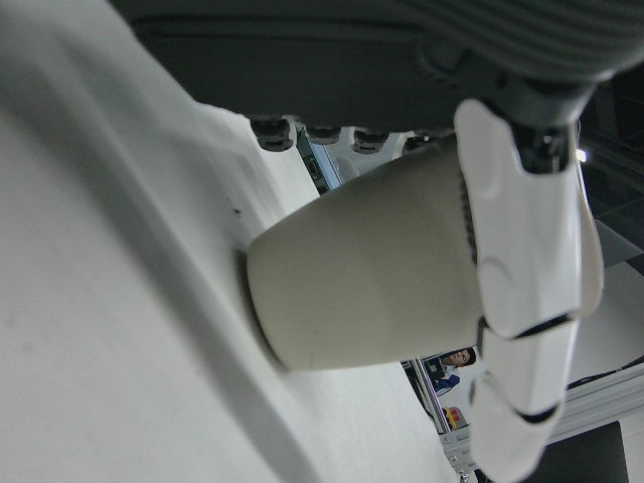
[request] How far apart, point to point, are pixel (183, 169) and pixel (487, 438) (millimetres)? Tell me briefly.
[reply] Around 124 millimetres, point to point.
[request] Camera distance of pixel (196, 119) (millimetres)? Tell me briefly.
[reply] 199 millimetres, roughly.
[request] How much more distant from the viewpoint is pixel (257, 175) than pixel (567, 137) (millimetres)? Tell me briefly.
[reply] That's about 191 millimetres.
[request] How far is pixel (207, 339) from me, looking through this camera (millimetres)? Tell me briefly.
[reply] It's about 128 millimetres away.
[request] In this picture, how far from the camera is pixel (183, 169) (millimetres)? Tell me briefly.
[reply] Its depth is about 162 millimetres.
